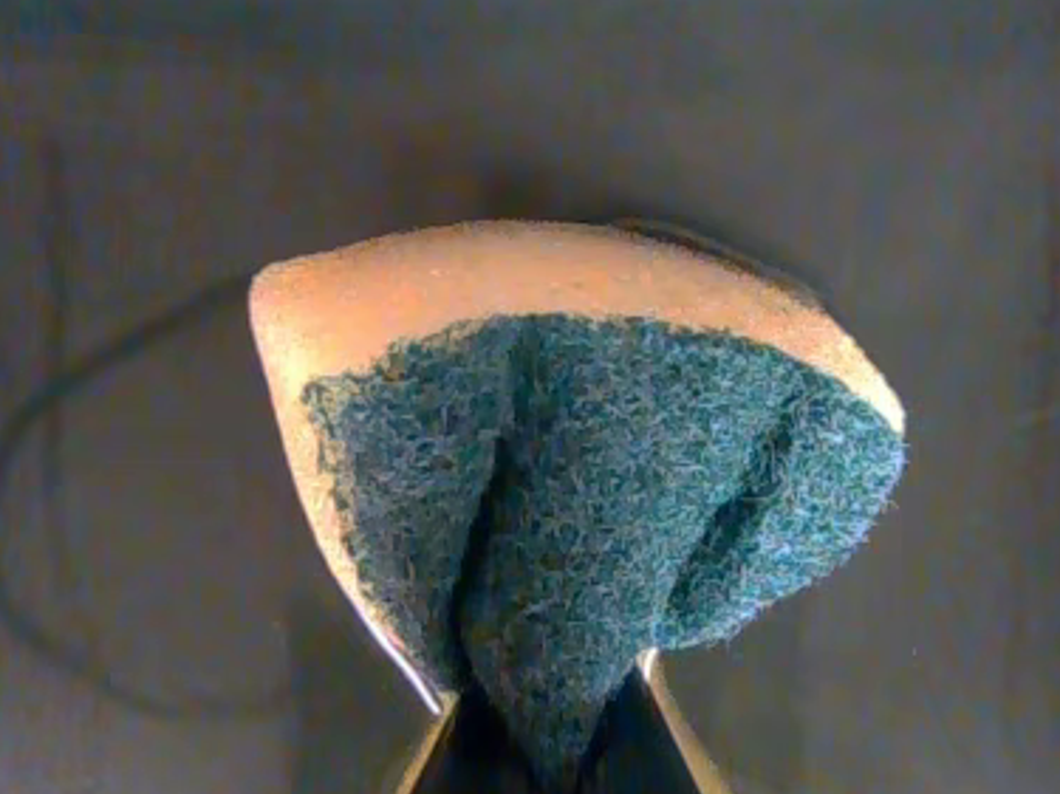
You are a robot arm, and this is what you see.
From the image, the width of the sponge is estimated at 4.6 cm.
